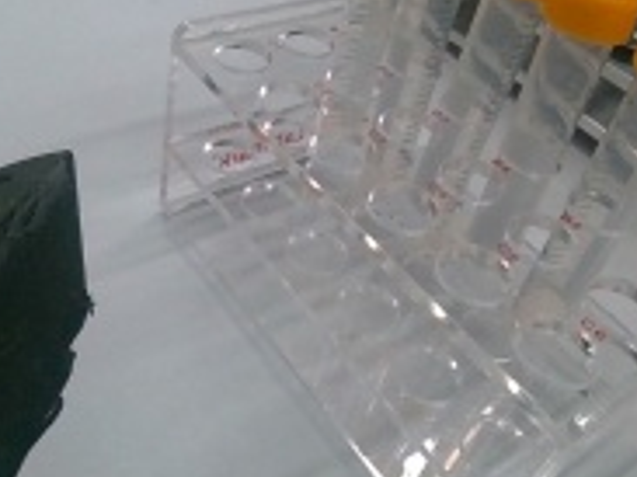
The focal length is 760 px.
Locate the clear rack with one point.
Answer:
[374, 363]

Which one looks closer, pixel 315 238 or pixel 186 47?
pixel 186 47

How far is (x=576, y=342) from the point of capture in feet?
0.540

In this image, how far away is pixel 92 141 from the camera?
0.938ft

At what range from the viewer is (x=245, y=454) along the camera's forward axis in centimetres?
20.7

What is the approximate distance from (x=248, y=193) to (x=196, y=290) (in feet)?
0.169

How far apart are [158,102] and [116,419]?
0.491ft

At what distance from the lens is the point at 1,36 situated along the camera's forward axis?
32.5 centimetres

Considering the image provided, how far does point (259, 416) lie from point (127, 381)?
3.9 centimetres

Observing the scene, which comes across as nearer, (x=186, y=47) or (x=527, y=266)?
(x=527, y=266)

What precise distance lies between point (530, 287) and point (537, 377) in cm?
2.5

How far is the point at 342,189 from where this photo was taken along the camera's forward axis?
0.188 meters

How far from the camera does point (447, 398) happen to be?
0.229 m

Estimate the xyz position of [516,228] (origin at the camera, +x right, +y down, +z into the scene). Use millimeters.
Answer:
(49, -3, 188)

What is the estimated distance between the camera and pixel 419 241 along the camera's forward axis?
0.584 feet

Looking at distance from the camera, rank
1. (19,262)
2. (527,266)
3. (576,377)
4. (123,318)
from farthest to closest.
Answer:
(123,318), (527,266), (576,377), (19,262)

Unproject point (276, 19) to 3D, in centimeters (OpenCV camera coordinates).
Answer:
(-1.4, -7.1, 23.8)

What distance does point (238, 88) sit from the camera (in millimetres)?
208
